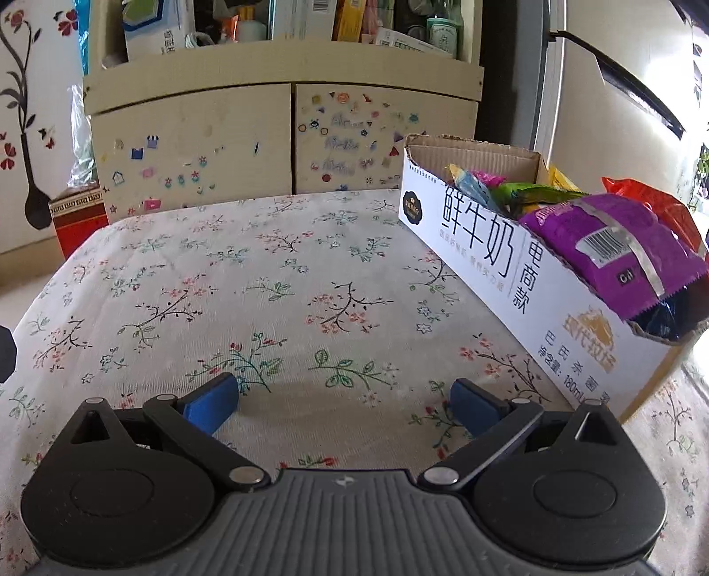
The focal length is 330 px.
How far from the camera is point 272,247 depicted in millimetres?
275

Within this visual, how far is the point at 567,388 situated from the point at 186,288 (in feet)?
0.839

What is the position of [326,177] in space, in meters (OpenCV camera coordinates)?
(-0.023, -0.167, 0.415)

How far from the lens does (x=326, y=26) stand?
28.3 cm

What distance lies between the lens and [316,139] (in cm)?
37.6

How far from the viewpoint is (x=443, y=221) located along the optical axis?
24.5cm

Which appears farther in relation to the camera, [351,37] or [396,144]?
[396,144]

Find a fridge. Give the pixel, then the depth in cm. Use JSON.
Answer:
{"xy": [589, 110], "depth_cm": 30.8}

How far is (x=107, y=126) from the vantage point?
27.9 cm

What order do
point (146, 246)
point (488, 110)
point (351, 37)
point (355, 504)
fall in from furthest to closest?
point (488, 110), point (351, 37), point (146, 246), point (355, 504)

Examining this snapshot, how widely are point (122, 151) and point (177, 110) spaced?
89mm

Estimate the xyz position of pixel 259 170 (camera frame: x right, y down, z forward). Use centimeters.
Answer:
(-10.7, -16.8, 38.4)

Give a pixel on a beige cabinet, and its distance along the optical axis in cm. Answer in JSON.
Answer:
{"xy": [283, 133], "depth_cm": 35.9}

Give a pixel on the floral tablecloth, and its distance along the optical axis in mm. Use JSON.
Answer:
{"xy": [274, 301], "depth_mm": 216}

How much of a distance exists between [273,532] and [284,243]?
10.19 inches

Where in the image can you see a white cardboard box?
(496, 248)

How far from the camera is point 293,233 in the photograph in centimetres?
29.8

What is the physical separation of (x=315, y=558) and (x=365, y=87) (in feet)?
1.410

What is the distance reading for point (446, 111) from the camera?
15.13 inches

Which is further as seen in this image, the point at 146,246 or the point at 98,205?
the point at 98,205

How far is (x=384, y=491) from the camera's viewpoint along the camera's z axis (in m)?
0.053
